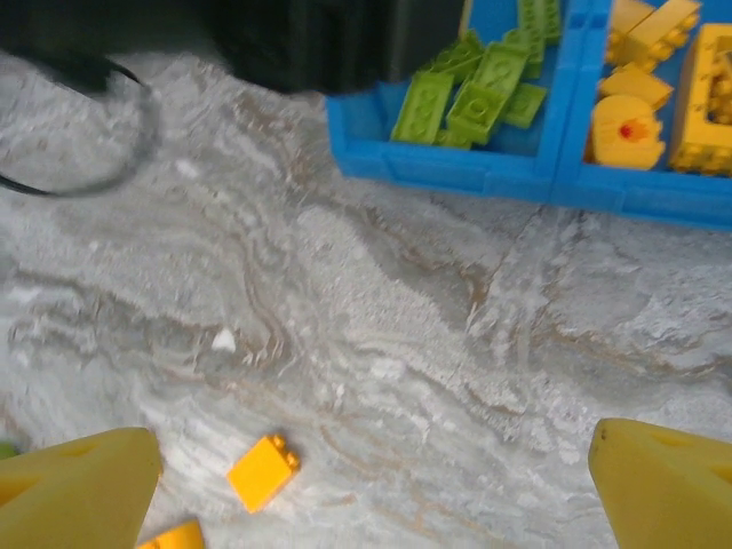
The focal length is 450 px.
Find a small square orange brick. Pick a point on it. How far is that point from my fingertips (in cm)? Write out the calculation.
Where the fingertips would meet: pixel (372, 444), depth: about 9.3 cm
Small square orange brick: pixel (268, 466), depth: about 29.8 cm
Forward = object depth - fingertip depth = 29.8 - 9.3 = 20.5 cm
Right of the fingertips: about -6.8 cm
Down from the fingertips: about 9.3 cm
Straight-line distance = sqrt(forward^2 + right^2 + down^2) = sqrt(20.5^2 + (-6.8)^2 + 9.3^2) = 23.5 cm
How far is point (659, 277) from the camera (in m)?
0.293
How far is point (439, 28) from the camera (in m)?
0.146
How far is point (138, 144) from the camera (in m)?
0.453
